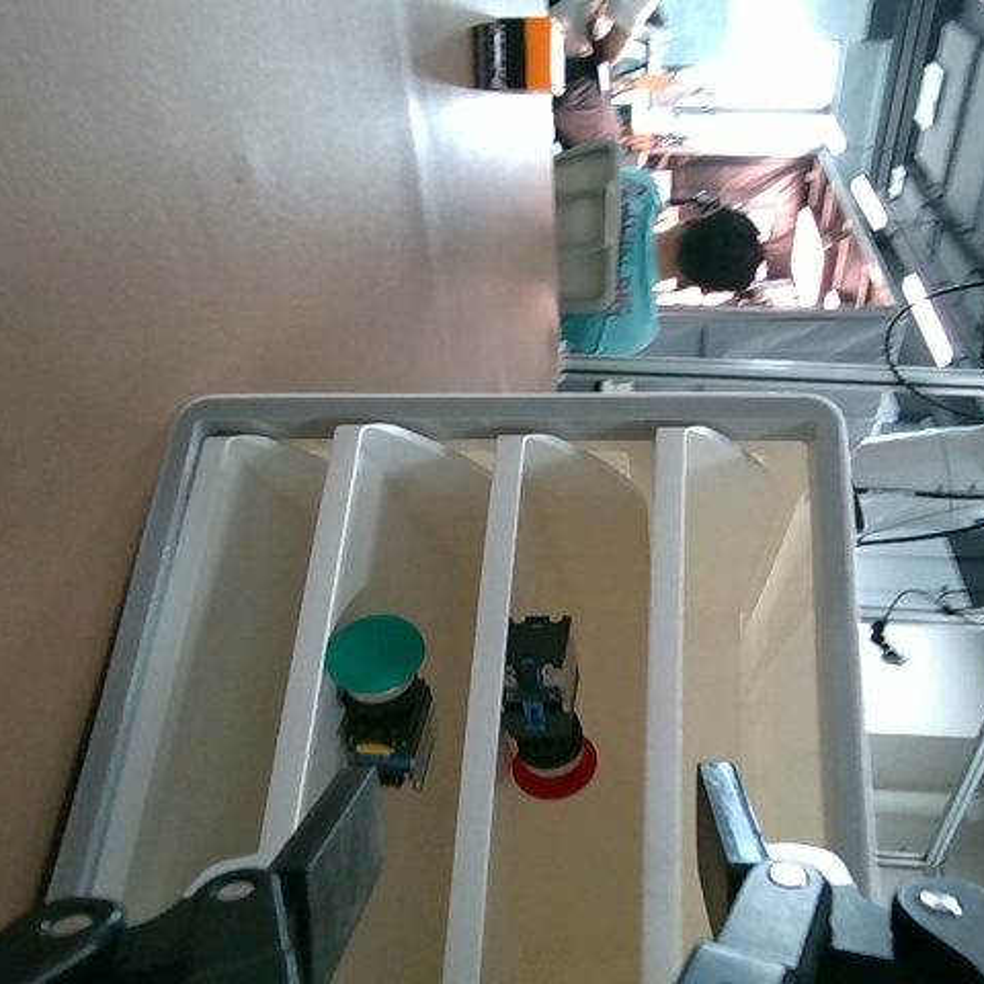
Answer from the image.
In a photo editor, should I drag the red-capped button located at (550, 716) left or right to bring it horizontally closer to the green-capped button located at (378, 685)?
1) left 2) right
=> 1
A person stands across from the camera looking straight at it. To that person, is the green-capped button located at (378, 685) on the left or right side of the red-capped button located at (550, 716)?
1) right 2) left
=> 1
